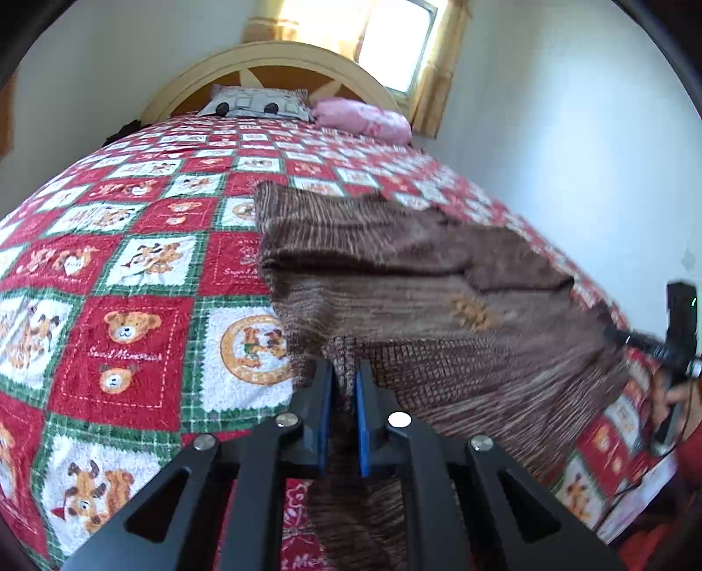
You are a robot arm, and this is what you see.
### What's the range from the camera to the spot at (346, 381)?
~11.9 cm

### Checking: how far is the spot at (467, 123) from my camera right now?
~173.6 cm

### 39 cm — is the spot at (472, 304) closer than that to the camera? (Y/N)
Y

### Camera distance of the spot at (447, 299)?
~23.0 cm

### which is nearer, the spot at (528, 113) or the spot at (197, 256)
The spot at (197, 256)

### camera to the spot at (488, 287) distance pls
~26.3 cm

